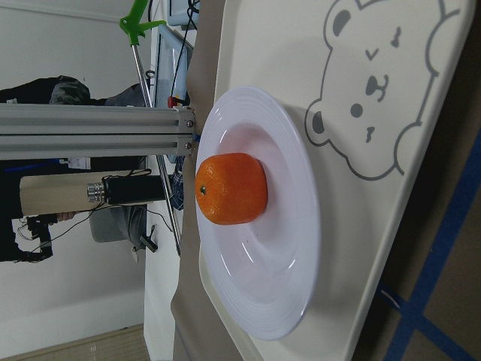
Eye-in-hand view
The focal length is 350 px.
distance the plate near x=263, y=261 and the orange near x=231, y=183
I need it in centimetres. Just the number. 9.5
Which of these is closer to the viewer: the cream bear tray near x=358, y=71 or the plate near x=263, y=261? cream bear tray
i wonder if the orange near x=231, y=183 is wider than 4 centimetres Yes
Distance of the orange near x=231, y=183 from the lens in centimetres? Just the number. 30.8
